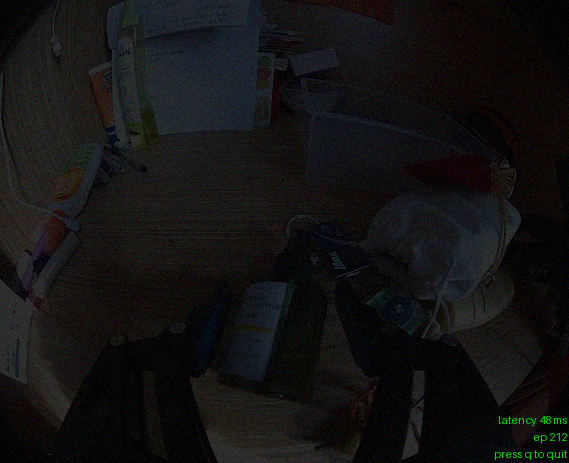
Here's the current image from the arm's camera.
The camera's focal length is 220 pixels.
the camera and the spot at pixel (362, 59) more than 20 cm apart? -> Yes.
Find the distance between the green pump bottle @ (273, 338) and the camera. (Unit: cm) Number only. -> 8.0
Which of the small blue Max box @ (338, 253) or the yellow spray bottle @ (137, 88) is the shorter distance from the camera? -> small blue Max box
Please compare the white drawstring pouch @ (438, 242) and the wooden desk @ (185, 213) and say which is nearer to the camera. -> white drawstring pouch
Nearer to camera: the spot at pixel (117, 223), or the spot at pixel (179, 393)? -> spot at pixel (179, 393)
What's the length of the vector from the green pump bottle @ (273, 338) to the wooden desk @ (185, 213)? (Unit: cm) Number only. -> 12.8
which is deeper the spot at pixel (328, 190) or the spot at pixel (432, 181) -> spot at pixel (328, 190)
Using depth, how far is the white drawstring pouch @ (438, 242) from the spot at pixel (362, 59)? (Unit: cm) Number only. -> 38.0
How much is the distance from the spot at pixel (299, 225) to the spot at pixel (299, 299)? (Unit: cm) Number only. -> 8.1
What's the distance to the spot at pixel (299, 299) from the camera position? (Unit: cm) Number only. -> 9.2
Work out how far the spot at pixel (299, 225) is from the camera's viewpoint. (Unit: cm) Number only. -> 16.6
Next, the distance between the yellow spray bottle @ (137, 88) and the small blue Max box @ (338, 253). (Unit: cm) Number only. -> 28.1
